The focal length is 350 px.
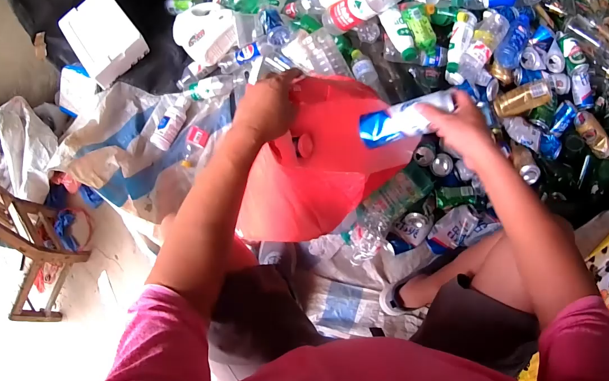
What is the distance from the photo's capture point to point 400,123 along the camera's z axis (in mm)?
532

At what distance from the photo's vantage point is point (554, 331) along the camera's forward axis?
1.001 feet

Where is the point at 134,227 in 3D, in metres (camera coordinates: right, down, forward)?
(-0.493, 0.122, 0.915)

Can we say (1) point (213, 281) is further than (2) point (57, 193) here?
No

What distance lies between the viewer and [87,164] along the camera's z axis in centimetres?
86.1

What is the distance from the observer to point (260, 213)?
84.7 cm

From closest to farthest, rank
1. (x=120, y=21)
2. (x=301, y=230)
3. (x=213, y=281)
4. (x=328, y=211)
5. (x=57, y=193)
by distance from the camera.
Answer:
(x=213, y=281) → (x=328, y=211) → (x=301, y=230) → (x=120, y=21) → (x=57, y=193)

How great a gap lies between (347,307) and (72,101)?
1.206 m

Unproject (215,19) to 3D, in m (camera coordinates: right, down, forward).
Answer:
(-0.305, -0.538, 0.997)

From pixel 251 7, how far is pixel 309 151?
53.7 centimetres

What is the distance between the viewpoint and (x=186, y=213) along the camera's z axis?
42.6cm

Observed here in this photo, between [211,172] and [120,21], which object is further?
[120,21]

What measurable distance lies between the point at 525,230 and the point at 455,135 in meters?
0.170

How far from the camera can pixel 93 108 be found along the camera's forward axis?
3.535 ft

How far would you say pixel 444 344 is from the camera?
20.53 inches

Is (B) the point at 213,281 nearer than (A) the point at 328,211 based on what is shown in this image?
Yes

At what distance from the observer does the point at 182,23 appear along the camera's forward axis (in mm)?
1049

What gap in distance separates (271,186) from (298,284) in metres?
0.310

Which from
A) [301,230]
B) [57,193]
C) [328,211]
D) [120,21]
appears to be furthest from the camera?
[57,193]

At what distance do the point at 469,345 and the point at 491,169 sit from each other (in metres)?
0.293

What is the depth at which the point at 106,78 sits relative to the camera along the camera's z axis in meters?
1.024

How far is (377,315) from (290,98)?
642 mm

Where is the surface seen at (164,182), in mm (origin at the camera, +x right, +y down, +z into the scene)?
(-441, -14, 1028)
